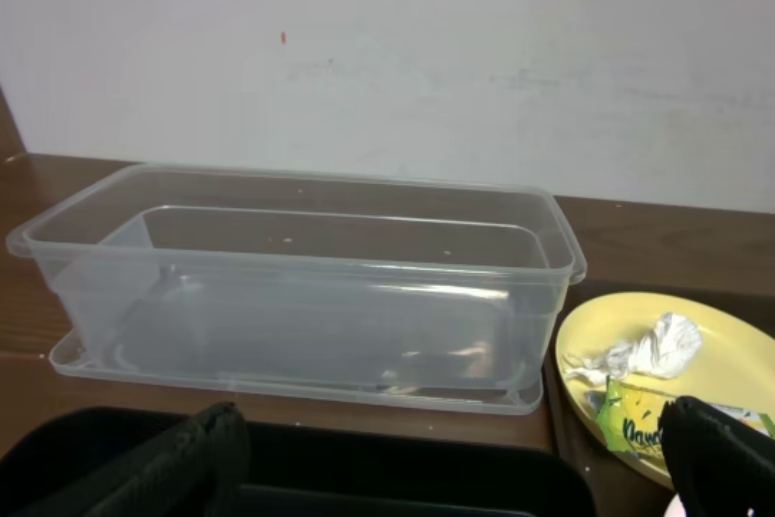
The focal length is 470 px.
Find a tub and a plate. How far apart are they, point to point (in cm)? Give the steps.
Tub: at (297, 289), depth ≈ 26.5 cm
Plate: at (735, 361), depth ≈ 35.3 cm
Offset across the image ≈ 31.0 cm
Depth offset = 35.3 - 26.5 = 8.8 cm
Distance = sqrt(offset across the image^2 + depth offset^2) = sqrt(31.0^2 + 8.8^2) = 32.2 cm
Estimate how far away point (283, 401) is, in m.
0.296
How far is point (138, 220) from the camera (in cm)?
34.1
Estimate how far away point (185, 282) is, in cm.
26.2
